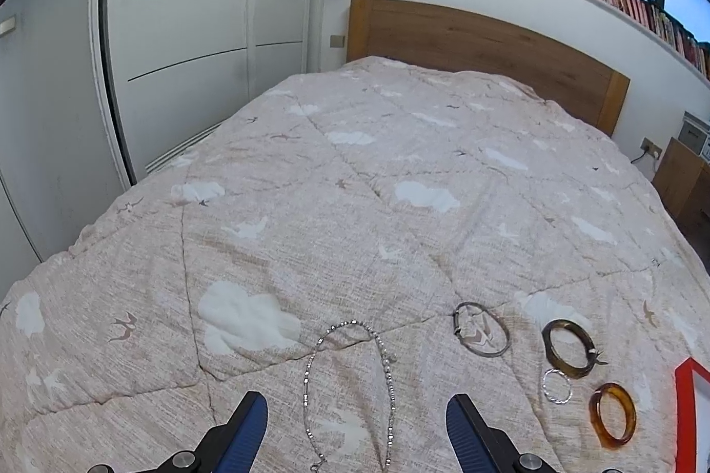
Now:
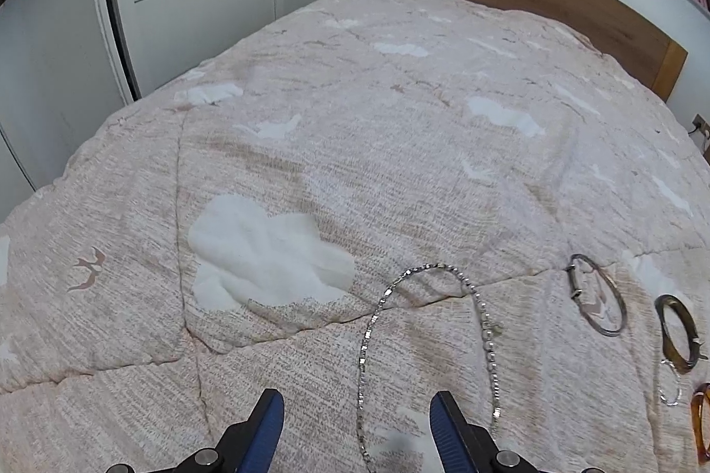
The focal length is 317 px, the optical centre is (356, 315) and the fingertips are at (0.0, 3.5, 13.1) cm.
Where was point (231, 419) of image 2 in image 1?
[230, 416]
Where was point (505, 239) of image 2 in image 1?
[401, 300]
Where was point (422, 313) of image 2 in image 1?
[343, 352]
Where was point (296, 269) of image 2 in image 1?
[266, 328]
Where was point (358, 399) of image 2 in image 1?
[304, 402]
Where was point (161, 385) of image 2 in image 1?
[186, 399]
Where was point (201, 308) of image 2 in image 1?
[209, 353]
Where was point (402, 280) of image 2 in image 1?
[329, 332]
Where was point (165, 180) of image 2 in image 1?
[176, 266]
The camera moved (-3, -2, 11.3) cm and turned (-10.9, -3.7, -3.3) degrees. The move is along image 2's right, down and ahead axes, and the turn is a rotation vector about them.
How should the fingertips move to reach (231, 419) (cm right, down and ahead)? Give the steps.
Match in image 1: (230, 416)
Lens distortion: large, but it has little effect on this depth
Corrected for the turn = (230, 416) rotated by (10.9, 3.7, 3.3) degrees = (254, 345)
Parallax in y = 345 - 419 = -74 px
Pixels from centre = 345 - 315 = 30 px
Depth = (focal length * move down - pixels from centre * move ahead) / parallax = (317 * (-2) - 30 * 11.3) / (-74) = (-634 - 339) / (-74) = -973 / (-74) = 13.1 cm
Right of the camera ≈ -5.7 cm
Down from the camera ≈ 4.7 cm
From the fingertips = (right, down, depth) - fingertips = (-5.7, 4.7, 13.1) - (0.0, 3.5, 13.1) = (-5.7, 1.2, 0.0) cm
Between the fingers? no
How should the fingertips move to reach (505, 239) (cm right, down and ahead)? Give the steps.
Match in image 1: (401, 300)
Lens distortion: too large to triangulate
Depth ≈ 18.7 cm
Right of the camera ≈ 9.8 cm
Down from the camera ≈ -5.0 cm
From the fingertips = (right, down, depth) - fingertips = (9.8, -5.0, 18.7) - (0.0, 3.5, 13.1) = (9.8, -8.5, 5.6) cm
Between the fingers? no
